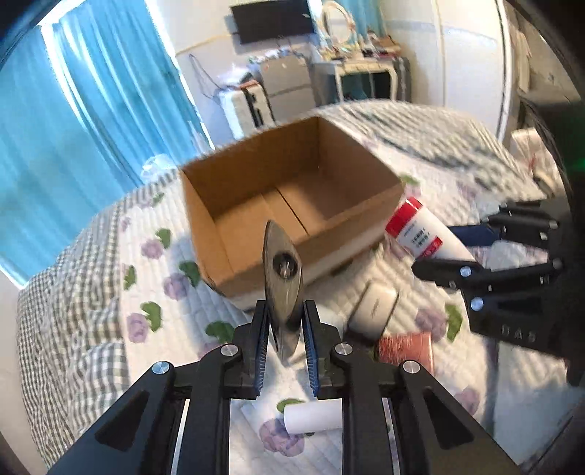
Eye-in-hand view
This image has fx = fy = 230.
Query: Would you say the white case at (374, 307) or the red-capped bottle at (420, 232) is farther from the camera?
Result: the white case
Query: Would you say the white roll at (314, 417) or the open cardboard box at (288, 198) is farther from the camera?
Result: the open cardboard box
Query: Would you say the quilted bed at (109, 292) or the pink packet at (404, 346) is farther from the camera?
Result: the quilted bed
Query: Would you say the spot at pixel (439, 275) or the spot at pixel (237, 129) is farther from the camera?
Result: the spot at pixel (237, 129)
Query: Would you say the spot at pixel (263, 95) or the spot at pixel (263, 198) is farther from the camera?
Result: the spot at pixel (263, 95)
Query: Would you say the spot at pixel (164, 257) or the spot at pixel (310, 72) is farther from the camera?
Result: the spot at pixel (310, 72)
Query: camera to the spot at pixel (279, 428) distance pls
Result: approx. 17 cm
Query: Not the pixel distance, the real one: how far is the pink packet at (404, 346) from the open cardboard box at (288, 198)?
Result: approx. 26 cm
